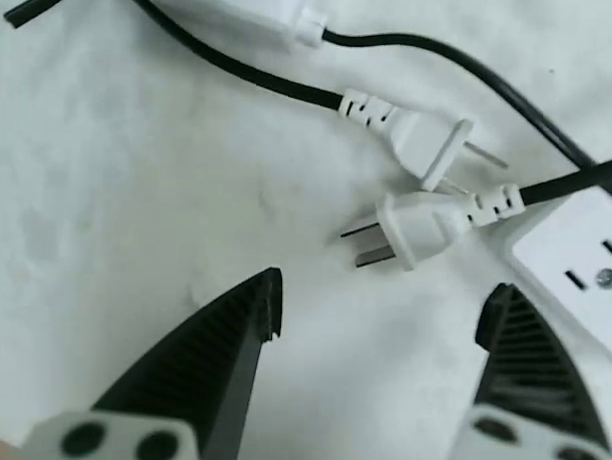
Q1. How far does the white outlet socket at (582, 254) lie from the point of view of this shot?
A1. Approximately 0.117 metres.

